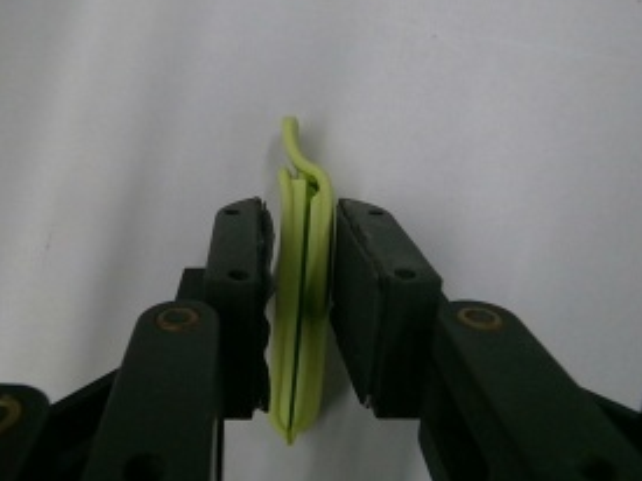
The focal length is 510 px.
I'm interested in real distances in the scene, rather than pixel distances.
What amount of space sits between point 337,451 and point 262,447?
0.02m

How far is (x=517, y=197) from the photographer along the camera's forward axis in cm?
11.3

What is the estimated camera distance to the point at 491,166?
0.11 metres

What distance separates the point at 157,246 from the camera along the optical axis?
11.5cm

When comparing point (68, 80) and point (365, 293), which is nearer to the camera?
point (365, 293)

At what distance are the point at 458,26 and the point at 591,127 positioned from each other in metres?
0.04

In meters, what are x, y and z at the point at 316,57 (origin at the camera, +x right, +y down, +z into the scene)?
(-0.001, -0.042, 0.117)

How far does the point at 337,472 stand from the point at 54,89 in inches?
4.42

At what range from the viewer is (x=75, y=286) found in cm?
11.5

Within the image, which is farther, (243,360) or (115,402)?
(243,360)

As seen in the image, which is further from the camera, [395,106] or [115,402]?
[395,106]

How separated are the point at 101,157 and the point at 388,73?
7.0cm

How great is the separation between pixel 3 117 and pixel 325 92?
81 millimetres

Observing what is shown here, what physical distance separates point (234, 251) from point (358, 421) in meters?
0.05

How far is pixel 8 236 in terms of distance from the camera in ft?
0.38

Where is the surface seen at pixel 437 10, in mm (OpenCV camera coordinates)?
(26, -52, 117)

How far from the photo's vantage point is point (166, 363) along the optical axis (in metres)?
0.06

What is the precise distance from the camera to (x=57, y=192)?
0.12 metres

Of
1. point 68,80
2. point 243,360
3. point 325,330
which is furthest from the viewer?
point 68,80

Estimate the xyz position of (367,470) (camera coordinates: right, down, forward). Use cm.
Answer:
(1.0, 4.9, 10.9)

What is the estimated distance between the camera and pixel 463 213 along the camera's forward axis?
4.45 inches

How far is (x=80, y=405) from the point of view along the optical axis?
0.06 m

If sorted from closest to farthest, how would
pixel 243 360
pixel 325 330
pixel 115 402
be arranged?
1. pixel 115 402
2. pixel 243 360
3. pixel 325 330
